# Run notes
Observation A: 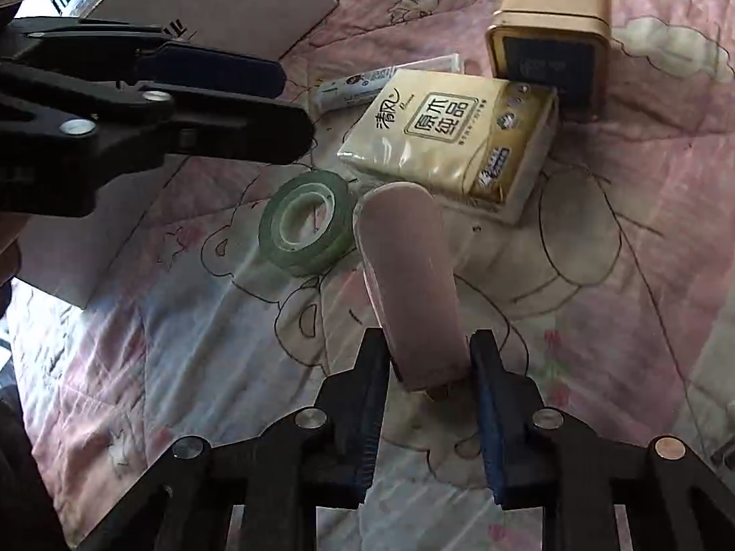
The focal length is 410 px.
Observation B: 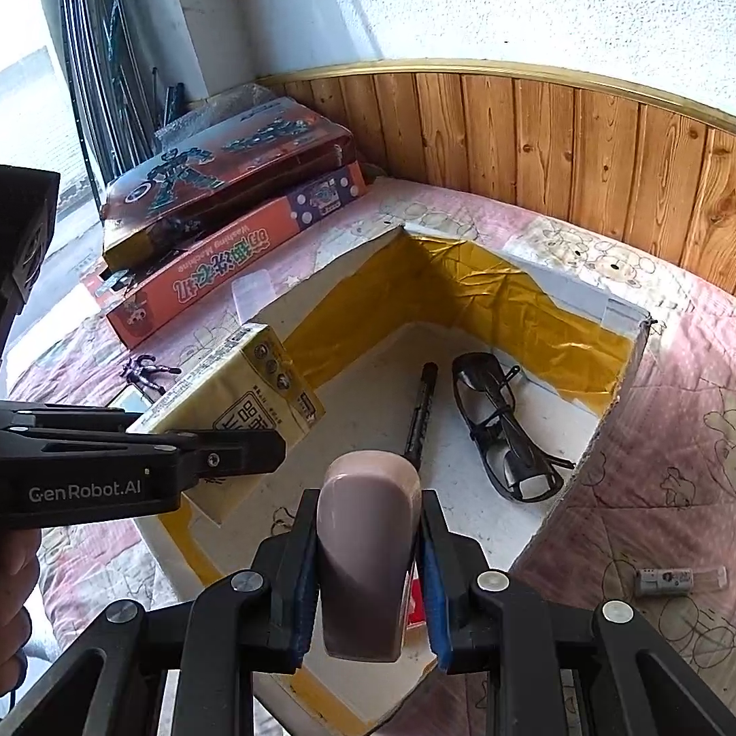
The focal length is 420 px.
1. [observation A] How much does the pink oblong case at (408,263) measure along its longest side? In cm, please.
The estimated length of the pink oblong case at (408,263) is 5.9 cm.
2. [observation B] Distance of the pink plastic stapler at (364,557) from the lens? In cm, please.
Along the camera's viewing axis, the pink plastic stapler at (364,557) is 9.3 cm out.
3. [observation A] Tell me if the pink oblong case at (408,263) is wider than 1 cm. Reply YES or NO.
YES
